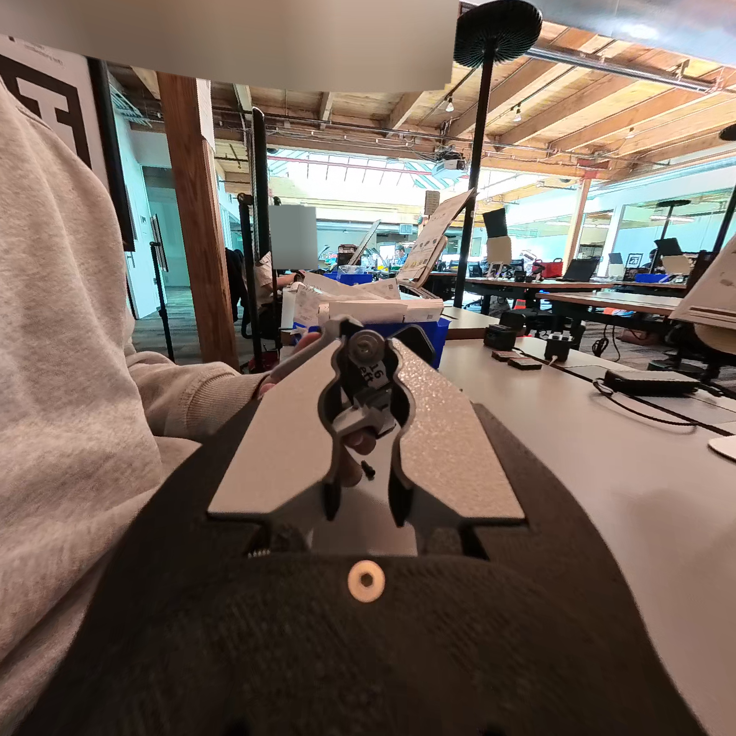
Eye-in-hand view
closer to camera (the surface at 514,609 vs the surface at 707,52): The surface at 514,609.
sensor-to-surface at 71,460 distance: 0.169 meters.
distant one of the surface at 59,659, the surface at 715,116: The surface at 715,116.
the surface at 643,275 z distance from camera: 3.978 meters.
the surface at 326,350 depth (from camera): 0.120 meters.
